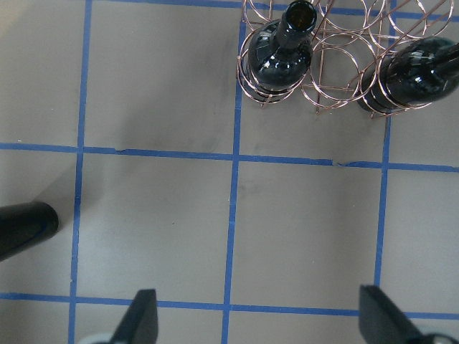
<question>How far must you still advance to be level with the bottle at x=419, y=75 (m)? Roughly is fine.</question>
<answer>0.20 metres from the fingertips.</answer>
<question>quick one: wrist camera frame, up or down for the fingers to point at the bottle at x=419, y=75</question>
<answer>Up, toward the bottle at x=419, y=75.</answer>
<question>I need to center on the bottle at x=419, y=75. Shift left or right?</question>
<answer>The answer is right.</answer>
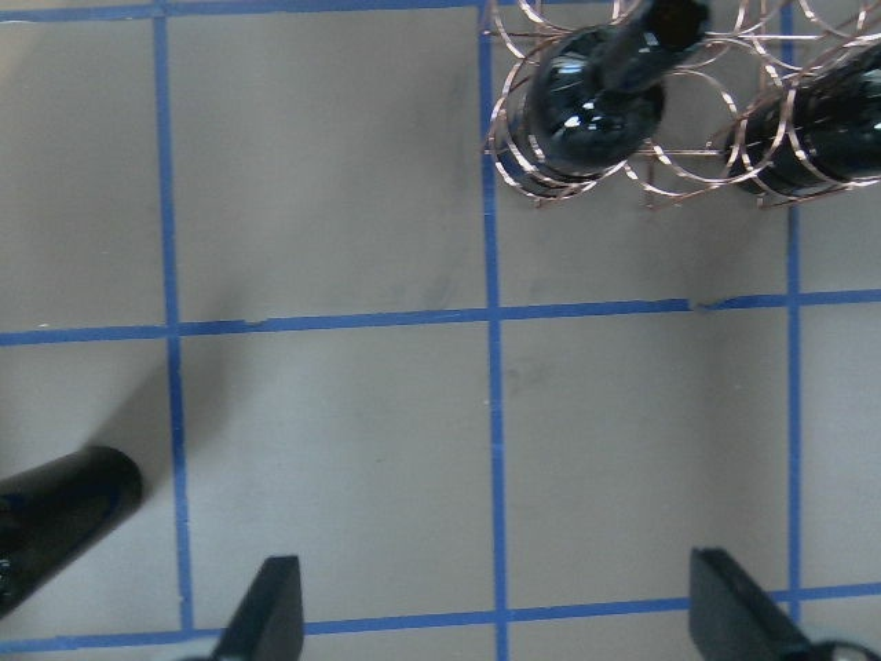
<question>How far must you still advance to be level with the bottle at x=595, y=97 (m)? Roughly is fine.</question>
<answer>0.16 metres from the fingertips.</answer>
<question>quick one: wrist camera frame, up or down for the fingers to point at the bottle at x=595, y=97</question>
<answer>Up, toward the bottle at x=595, y=97.</answer>
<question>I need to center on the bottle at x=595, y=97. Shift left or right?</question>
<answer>The answer is right.</answer>
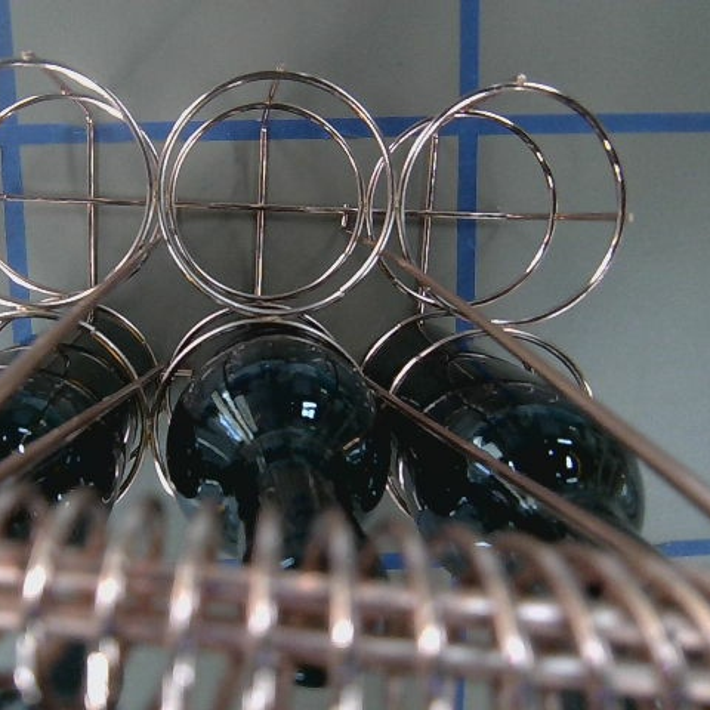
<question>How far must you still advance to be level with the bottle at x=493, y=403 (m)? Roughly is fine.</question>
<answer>0.05 metres from the fingertips.</answer>
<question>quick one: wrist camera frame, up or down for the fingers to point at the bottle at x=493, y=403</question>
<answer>Up, toward the bottle at x=493, y=403.</answer>
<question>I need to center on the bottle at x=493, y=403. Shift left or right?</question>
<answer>The answer is right.</answer>
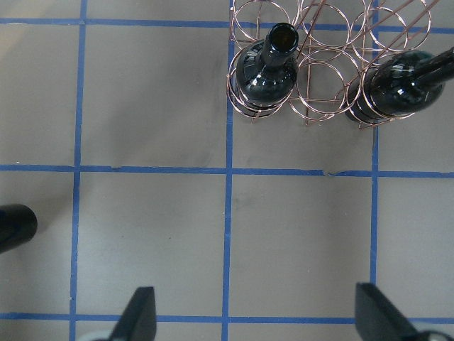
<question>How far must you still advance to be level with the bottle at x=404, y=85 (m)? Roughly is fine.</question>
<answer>0.21 metres from the fingertips.</answer>
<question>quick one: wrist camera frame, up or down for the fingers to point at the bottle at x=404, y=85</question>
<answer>Up, toward the bottle at x=404, y=85.</answer>
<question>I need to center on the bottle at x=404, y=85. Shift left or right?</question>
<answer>The answer is right.</answer>
